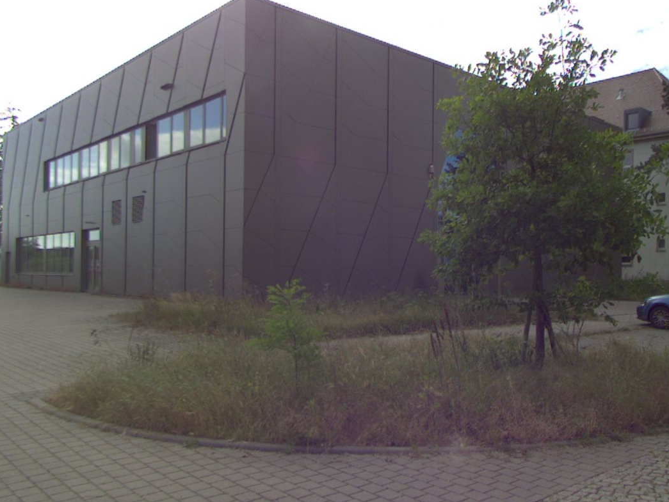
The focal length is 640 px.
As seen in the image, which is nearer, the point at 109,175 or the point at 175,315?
the point at 175,315

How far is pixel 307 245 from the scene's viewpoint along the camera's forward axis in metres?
22.4

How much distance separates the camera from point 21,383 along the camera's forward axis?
793 cm

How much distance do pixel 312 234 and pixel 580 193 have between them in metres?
14.7

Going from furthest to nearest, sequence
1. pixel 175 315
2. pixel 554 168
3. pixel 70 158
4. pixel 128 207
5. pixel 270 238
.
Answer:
pixel 70 158, pixel 128 207, pixel 270 238, pixel 175 315, pixel 554 168

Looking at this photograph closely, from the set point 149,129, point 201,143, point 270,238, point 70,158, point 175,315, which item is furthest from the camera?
point 70,158

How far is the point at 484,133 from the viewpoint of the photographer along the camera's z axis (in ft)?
32.8

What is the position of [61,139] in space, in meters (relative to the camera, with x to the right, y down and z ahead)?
(-14.32, -5.60, 33.81)

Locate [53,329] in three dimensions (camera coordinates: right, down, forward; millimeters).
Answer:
(-6217, 1670, 14169)

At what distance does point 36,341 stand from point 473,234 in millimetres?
8431

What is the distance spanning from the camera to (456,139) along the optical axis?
950 cm

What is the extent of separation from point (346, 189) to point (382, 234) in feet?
7.90

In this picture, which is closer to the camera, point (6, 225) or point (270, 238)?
point (270, 238)

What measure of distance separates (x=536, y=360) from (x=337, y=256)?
1464 cm

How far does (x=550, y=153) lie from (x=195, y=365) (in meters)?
6.13

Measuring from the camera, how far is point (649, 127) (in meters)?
49.3

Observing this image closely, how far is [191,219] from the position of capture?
23.4 metres

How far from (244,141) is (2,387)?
14.1 m

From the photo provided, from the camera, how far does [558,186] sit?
892 centimetres

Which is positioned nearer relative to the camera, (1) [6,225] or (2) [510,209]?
(2) [510,209]

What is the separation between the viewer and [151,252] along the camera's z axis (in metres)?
25.6

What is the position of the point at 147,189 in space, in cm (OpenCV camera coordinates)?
(-761, -241, 2616)

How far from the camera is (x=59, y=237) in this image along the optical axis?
34653mm
